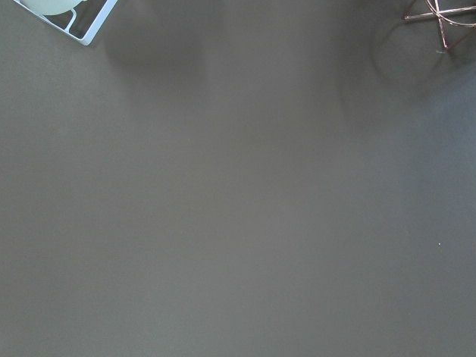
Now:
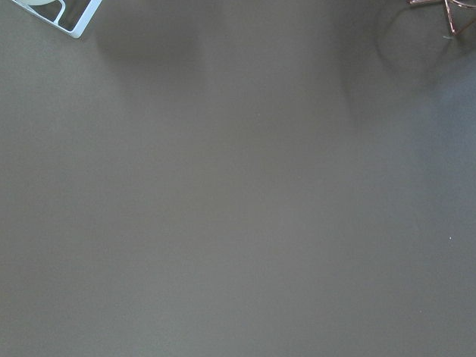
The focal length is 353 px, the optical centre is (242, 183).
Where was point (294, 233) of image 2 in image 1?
[290, 235]
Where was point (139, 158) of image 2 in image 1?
[143, 160]
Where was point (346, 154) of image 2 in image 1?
[341, 161]
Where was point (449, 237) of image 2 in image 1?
[439, 243]
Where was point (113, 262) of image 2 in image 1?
[116, 260]
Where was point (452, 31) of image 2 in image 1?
[445, 46]
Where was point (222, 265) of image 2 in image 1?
[220, 265]
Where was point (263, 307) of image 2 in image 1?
[259, 306]
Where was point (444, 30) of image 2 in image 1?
[437, 45]
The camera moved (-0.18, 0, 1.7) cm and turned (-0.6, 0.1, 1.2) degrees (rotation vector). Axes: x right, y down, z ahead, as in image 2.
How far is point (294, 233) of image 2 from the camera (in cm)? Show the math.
Match in image 1: (290, 235)
Lens distortion: small
Without the rotation = (290, 235) rotated by (0.6, -0.1, -1.2) degrees = (290, 230)
Disparity in x = 290 - 294 = -4 px, too small to triangulate
Depth ≈ 37.3 cm
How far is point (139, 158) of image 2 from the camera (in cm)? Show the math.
Match in image 1: (143, 160)
Lens distortion: small
Without the rotation = (143, 160) rotated by (0.6, -0.1, -1.2) degrees = (142, 158)
Disparity in x = 142 - 139 = 3 px, too small to triangulate
Depth ≈ 38.7 cm
